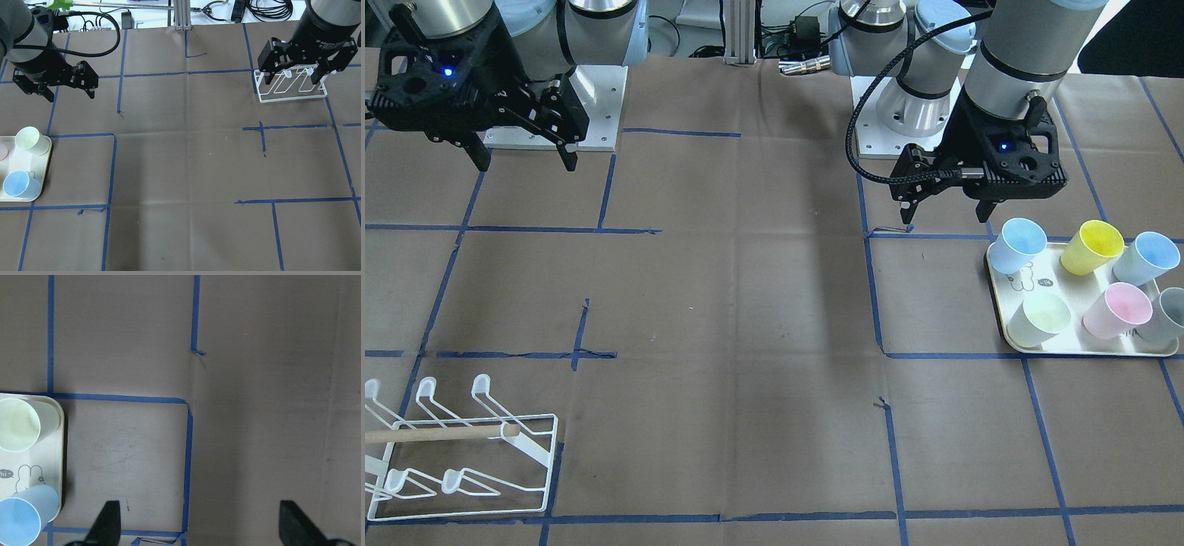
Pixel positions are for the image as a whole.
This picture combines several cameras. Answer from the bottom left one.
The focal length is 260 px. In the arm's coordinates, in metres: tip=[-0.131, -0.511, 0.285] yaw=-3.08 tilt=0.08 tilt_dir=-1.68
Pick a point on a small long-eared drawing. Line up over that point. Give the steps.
Small long-eared drawing: at (29, 479)
Spot straight below the gripper: (188, 438)
Error right in the picture ~ -0.281 m
Error up in the picture ~ -0.069 m
Picture right, in the arm's axes = (cos(yaw), sin(yaw)) = (cos(-3.08), sin(-3.08)) = (-0.998, -0.062)
Picture up, in the arm's axes = (-sin(yaw), cos(yaw)) = (0.062, -0.998)
Move = error right * picture right + error up * picture up = -0.281 * (-0.998, -0.062) + (-0.069) * (0.062, -0.998) = (0.276, 0.086) m
Target = tip + move = (-0.131, -0.511) + (0.276, 0.086) = (0.145, -0.425) m
Distance to move = sqrt(0.276**2 + 0.086**2) = 0.289 m
Already lined up (within 0.02 m)? 0.289 >= 0.02, so no
